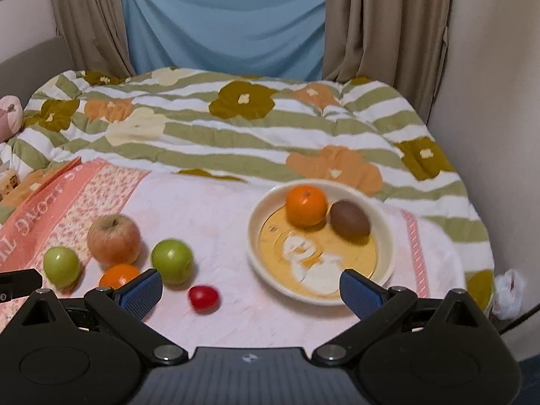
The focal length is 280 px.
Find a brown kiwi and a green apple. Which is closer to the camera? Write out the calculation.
Brown kiwi: at (350, 218), depth ≈ 34.6 cm
Green apple: at (172, 261), depth ≈ 29.5 cm
Depths: 29.5 < 34.6
Closer to the camera: green apple
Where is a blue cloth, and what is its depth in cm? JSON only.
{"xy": [222, 21], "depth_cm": 126.0}
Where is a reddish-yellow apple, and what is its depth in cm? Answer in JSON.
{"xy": [114, 240], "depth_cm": 29.6}
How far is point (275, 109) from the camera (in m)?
0.902
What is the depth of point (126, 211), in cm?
40.6
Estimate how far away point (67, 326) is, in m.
0.057
